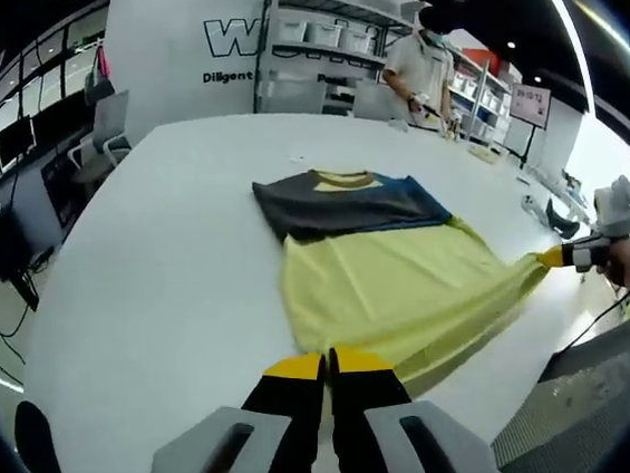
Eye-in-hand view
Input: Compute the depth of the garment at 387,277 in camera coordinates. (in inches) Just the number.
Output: 10.3
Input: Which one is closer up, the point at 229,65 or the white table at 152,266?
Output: white table at 152,266
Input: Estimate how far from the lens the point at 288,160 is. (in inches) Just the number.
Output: 19.7
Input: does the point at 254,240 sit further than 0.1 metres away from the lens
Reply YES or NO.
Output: YES
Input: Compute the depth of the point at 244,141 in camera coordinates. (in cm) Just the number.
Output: 59.0
